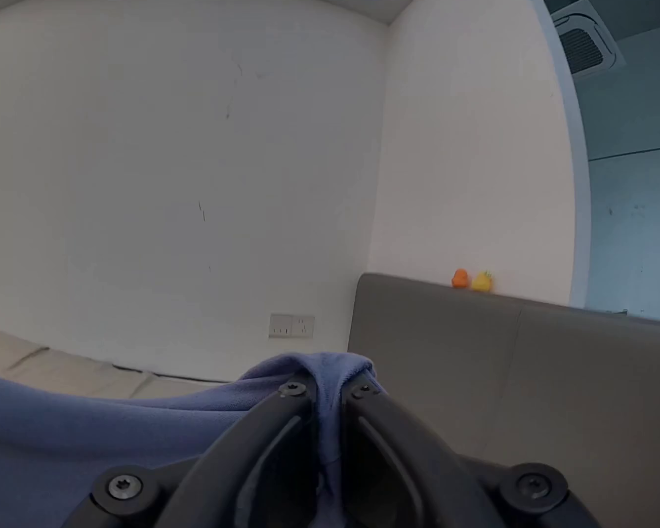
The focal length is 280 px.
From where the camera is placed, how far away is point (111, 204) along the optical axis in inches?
31.98

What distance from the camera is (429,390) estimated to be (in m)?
0.608

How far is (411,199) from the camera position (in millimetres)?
907

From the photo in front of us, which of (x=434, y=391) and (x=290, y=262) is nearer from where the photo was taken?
(x=434, y=391)

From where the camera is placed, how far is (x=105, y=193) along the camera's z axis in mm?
800

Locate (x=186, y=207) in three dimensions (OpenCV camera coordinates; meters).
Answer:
(-0.515, -0.200, 0.914)

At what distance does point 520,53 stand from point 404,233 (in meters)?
0.667

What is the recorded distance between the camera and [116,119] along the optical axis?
2.566 ft

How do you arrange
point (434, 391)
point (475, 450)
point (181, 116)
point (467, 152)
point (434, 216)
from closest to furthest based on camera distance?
point (475, 450), point (434, 391), point (467, 152), point (434, 216), point (181, 116)

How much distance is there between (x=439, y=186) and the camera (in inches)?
30.37

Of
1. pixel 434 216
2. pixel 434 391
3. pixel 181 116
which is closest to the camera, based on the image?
pixel 434 391

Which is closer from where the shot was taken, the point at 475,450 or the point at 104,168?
the point at 475,450

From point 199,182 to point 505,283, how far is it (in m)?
0.998

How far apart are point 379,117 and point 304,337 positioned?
1.009 m

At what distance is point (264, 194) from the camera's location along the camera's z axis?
3.300ft

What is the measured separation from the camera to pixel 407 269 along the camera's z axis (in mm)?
883

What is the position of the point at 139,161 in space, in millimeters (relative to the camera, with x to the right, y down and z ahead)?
(-707, -374, 836)

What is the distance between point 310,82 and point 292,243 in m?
0.698

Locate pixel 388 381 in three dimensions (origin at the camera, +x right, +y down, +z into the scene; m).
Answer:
(0.172, 0.348, 0.775)

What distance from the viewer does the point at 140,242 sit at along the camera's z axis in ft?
2.831

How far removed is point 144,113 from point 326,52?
835mm

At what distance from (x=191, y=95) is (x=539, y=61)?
114.5 centimetres
